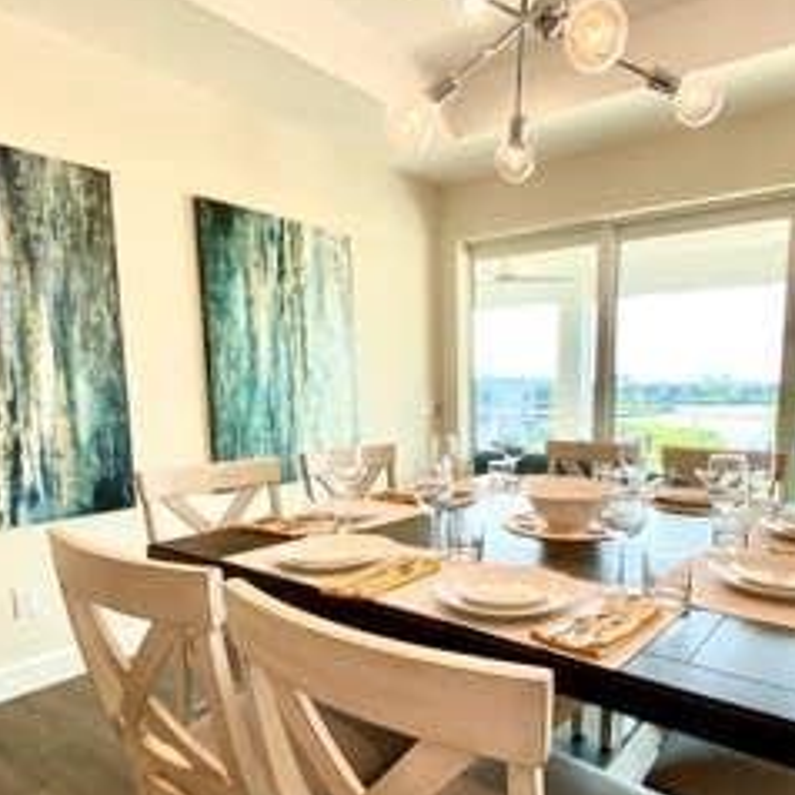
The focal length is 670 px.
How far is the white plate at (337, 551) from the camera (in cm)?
149.1
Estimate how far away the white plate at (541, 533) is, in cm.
170.2
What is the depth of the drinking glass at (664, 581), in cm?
134.9
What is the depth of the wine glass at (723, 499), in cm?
174.0
